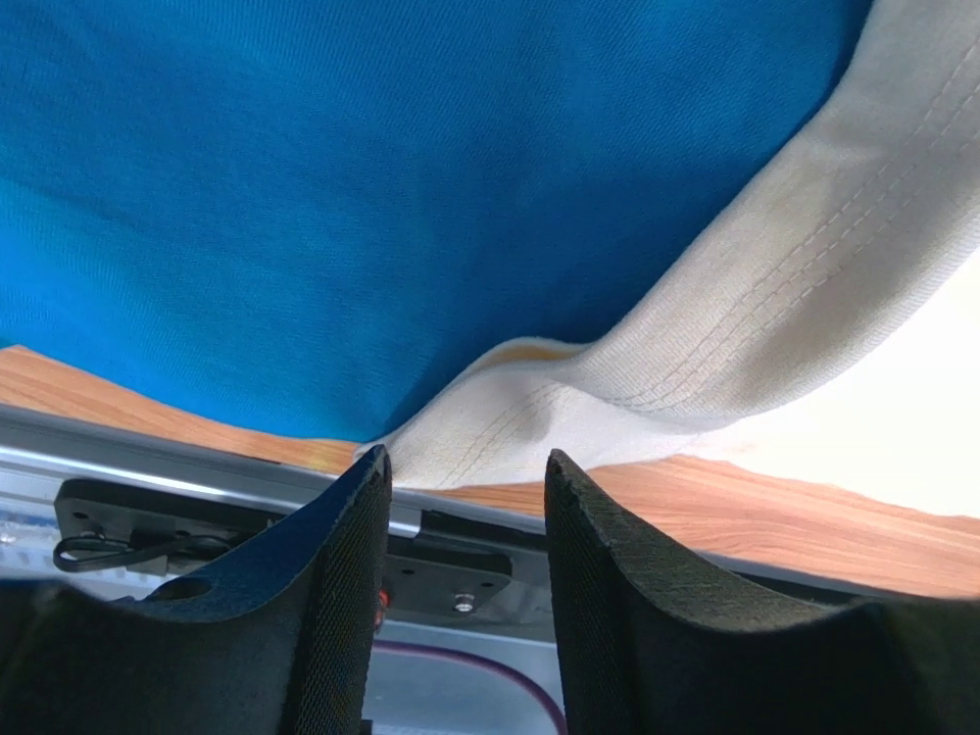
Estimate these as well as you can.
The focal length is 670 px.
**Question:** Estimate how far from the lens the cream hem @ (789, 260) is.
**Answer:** 11.5 cm

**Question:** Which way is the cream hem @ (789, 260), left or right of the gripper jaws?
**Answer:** right

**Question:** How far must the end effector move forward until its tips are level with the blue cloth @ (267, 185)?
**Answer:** 1.5 cm

